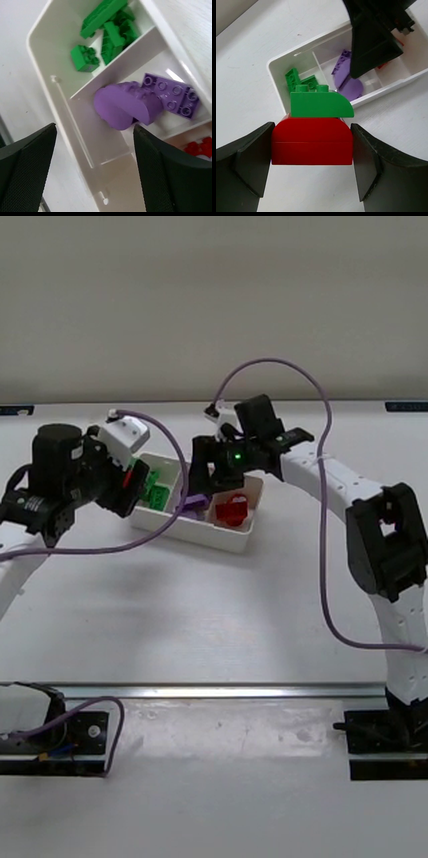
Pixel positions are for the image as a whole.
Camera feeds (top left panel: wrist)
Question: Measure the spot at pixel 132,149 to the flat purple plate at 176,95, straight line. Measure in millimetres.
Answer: Roughly 103 millimetres

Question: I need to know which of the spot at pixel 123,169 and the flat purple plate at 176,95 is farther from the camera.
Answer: The spot at pixel 123,169

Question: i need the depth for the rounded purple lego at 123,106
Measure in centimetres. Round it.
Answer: Roughly 19 centimetres

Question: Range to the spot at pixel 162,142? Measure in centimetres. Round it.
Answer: Roughly 10 centimetres

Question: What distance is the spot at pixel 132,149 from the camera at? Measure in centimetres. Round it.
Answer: Roughly 24 centimetres

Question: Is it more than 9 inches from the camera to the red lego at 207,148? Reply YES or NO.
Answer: NO

